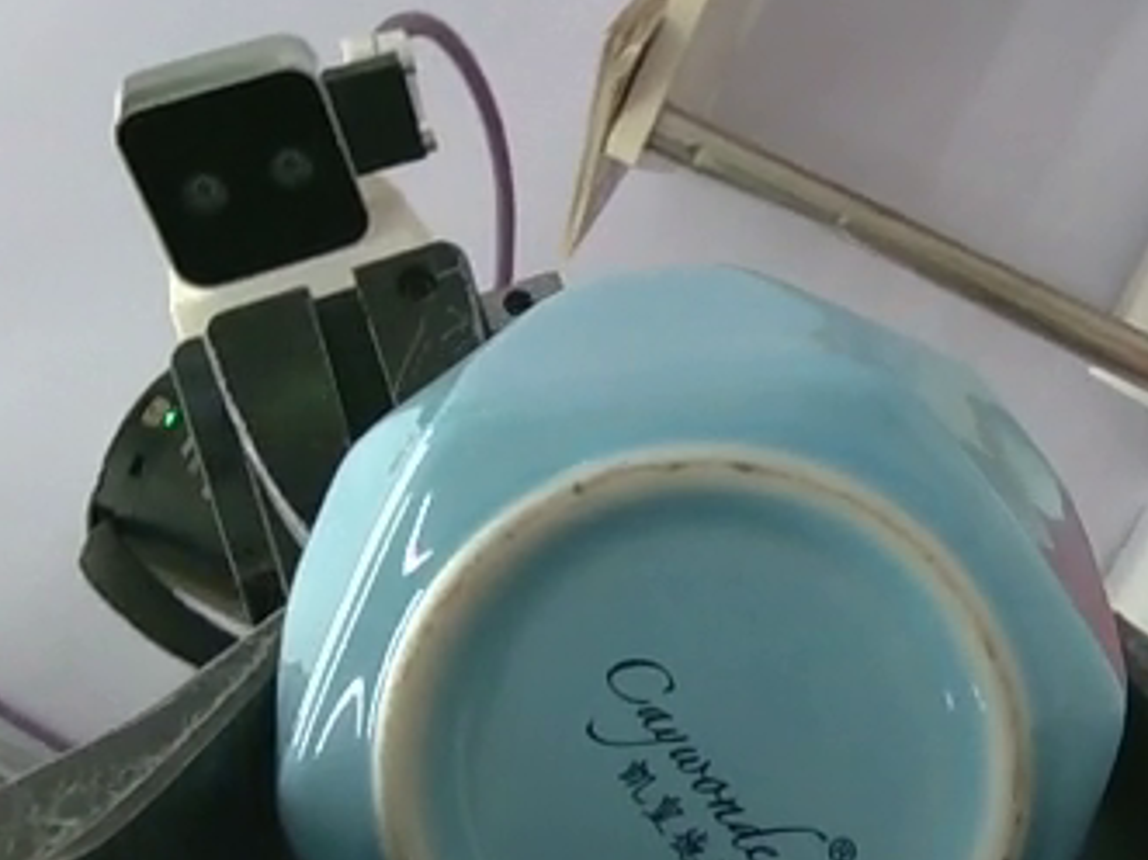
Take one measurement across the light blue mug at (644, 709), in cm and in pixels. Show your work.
Actual span ≈ 6.4 cm
Opposite edges: (282, 709), (1121, 709)
Span in the image = 1121 − 282 = 839 px
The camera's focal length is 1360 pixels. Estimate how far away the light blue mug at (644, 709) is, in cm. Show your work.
Depth = focal length × actual span / span in the image = 1360 × 6.4 / 839 = 10.4 cm
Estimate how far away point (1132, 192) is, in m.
0.797
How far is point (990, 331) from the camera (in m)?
0.807
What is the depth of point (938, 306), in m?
0.806
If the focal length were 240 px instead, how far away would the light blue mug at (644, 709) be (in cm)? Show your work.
Depth = focal length × actual span / span in the image = 240 × 6.4 / 839 = 1.8 cm
